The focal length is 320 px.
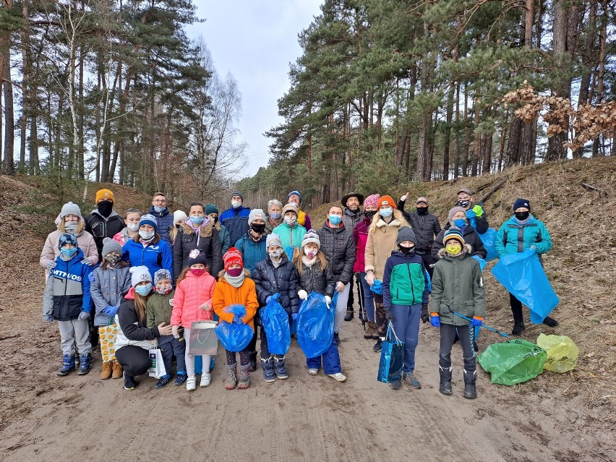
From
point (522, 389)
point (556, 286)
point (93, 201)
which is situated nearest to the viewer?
point (522, 389)

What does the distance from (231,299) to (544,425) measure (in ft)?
11.4

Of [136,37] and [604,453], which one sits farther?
[136,37]

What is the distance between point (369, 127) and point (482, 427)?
20.1 metres

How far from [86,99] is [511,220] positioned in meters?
15.2

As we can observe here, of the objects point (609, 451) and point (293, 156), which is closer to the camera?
point (609, 451)

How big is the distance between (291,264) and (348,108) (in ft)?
79.4

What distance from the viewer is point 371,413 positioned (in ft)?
10.7

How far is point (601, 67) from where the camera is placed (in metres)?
17.5

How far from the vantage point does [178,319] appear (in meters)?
3.79

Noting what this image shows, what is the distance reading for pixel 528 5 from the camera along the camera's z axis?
9375 millimetres

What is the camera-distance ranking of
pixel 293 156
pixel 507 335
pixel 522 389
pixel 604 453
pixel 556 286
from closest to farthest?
pixel 604 453 < pixel 522 389 < pixel 507 335 < pixel 556 286 < pixel 293 156

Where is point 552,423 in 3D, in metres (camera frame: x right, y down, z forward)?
(2.40, 1.89, 3.11)

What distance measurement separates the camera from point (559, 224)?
756 cm

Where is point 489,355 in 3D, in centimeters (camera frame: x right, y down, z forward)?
(235, 161, 409)

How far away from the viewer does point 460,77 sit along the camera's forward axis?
946 centimetres

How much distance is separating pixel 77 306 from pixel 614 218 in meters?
9.91

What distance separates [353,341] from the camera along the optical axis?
517 cm

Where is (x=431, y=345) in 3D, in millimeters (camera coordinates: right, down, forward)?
(1984, 1828, 5055)

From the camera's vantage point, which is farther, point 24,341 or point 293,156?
point 293,156

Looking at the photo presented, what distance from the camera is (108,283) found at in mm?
4066

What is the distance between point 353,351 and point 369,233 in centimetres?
181

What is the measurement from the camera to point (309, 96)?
23656mm
